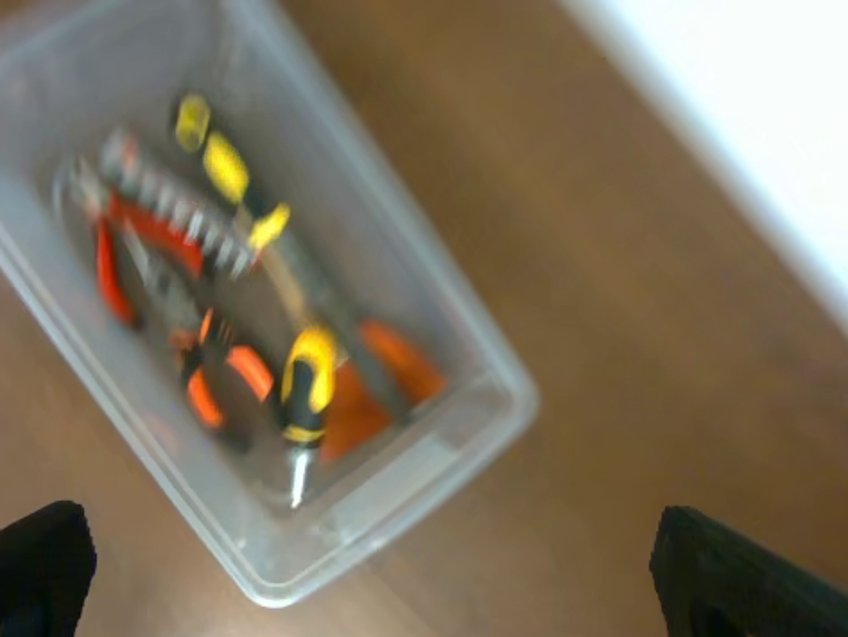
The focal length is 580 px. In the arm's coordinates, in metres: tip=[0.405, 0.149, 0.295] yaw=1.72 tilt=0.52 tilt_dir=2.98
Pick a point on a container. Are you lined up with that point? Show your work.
Container: pixel (86, 65)
Going straight down, the gripper lands at: (297, 405)
Error right in the image ≈ -0.143 m
Error up in the image ≈ 0.224 m
Image right, in the arm's axes = (cos(yaw), sin(yaw)) = (cos(1.72), sin(1.72)) = (-0.149, 0.989)
Image up, in the arm's axes = (-sin(yaw), cos(yaw)) = (-0.989, -0.149)
Move = error right × image right + error up × image up = -0.143 × (-0.149, 0.989) + 0.224 × (-0.989, -0.149) = (-0.200, -0.175) m
New position = tip + move = (0.405, 0.149) + (-0.200, -0.175) = (0.205, -0.026) m
Length of the move = √((-0.200)² + (-0.175)²) = 0.266 m
Lined up (within 0.02 m)? 0.266 ≥ 0.02, so no
